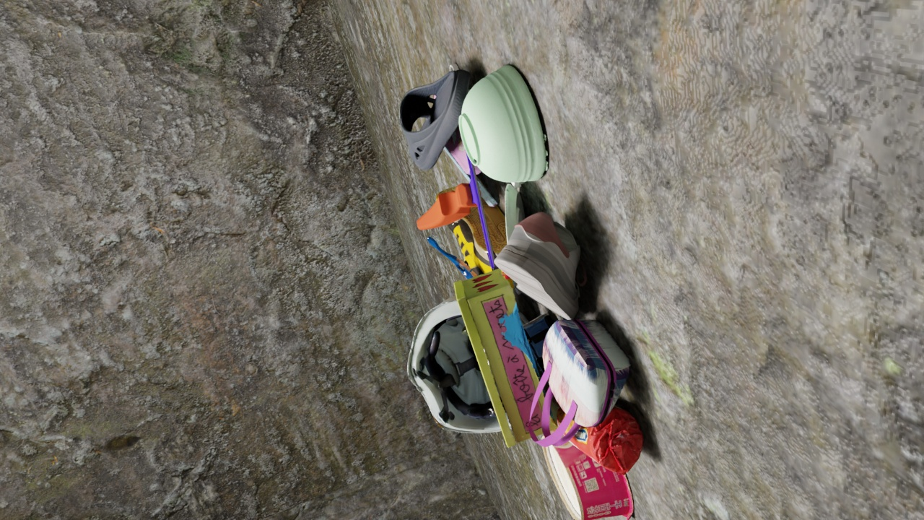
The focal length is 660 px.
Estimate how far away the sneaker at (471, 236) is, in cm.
114.3
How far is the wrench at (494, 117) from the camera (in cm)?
99.9
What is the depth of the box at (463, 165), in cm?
113.7
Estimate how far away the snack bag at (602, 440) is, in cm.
86.3
